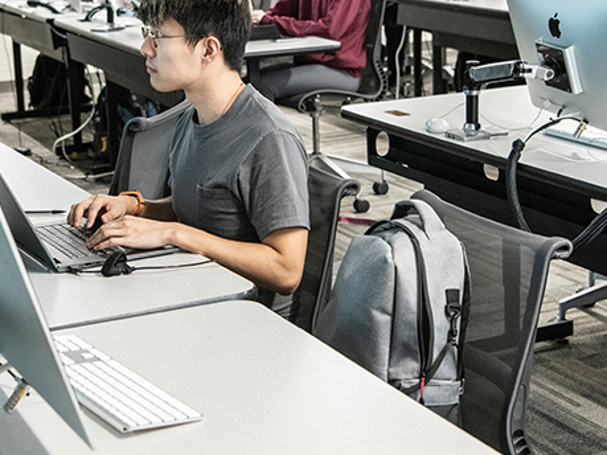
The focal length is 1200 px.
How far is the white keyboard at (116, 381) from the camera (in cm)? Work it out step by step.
Edges: (53, 337), (190, 423)
Real span ≈ 22.0 cm
Span in the image = √((190 − 53)² + (423 − 337)²) = 162 px
Depth = focal length × real span ÷ span in the image = 1200 × 22.0 ÷ 162 = 163.0 cm
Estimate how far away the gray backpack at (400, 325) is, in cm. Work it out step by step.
Edges: (418, 199), (420, 403)
Real span ≈ 31.4 cm
Span in the image = √((420 − 418)² + (403 − 199)²) = 204 px
Depth = focal length × real span ÷ span in the image = 1200 × 31.4 ÷ 204 = 184.7 cm
